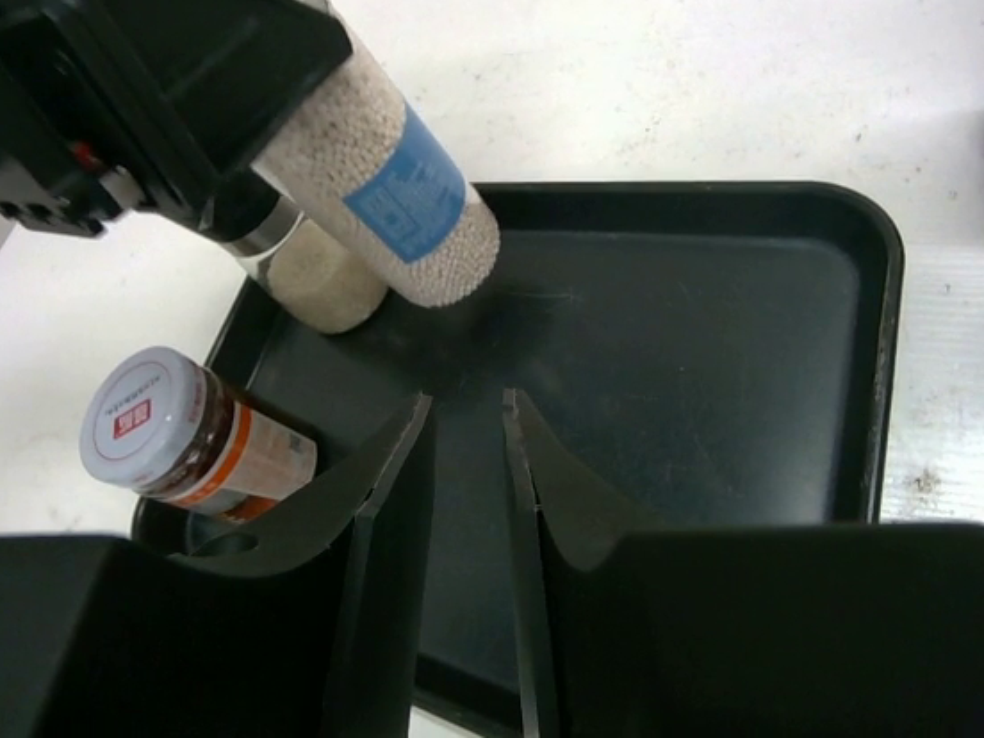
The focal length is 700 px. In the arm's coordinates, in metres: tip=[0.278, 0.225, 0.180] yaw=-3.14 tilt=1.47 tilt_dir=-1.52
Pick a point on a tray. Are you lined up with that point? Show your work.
Tray: pixel (696, 332)
Spot straight below the gripper: (657, 571)
Error right in the picture ≈ 0.032 m
Error up in the picture ≈ 0.098 m
Picture right, in the arm's axes = (cos(yaw), sin(yaw)) = (cos(-3.14), sin(-3.14)) = (-1.000, -0.002)
Picture up, in the arm's axes = (-sin(yaw), cos(yaw)) = (0.002, -1.000)
Move = error right × picture right + error up × picture up = 0.032 × (-1.000, -0.002) + 0.098 × (0.002, -1.000) = (-0.032, -0.098) m
New position = tip + move = (0.278, 0.225) + (-0.032, -0.098) = (0.246, 0.127) m
Length of the move = √((-0.032)² + (-0.098)²) = 0.103 m
Lined up (within 0.02 m)? 0.103 ≥ 0.02, so no
